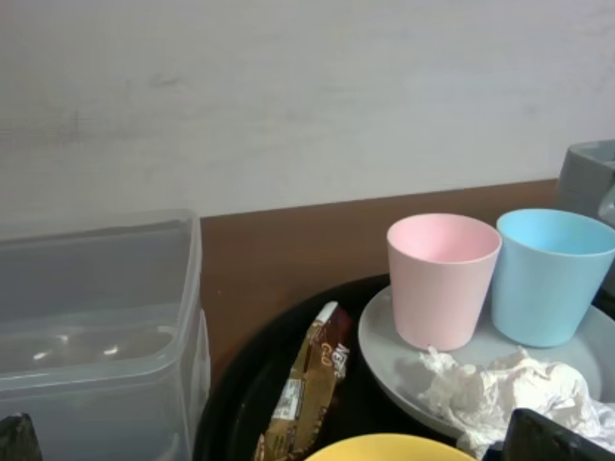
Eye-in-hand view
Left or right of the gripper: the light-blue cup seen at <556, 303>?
right

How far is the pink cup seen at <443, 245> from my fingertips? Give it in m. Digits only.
0.29

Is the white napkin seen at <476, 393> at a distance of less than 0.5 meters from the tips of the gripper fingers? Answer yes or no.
Yes.

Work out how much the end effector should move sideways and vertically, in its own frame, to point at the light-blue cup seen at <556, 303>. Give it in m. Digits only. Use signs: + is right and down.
[0.19, 0.09]

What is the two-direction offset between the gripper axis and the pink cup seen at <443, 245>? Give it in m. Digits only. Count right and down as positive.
[0.12, 0.07]

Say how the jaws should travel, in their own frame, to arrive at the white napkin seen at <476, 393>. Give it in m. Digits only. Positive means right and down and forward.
[0.11, 0.11, 0.14]

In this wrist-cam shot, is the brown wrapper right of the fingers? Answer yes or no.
Yes.

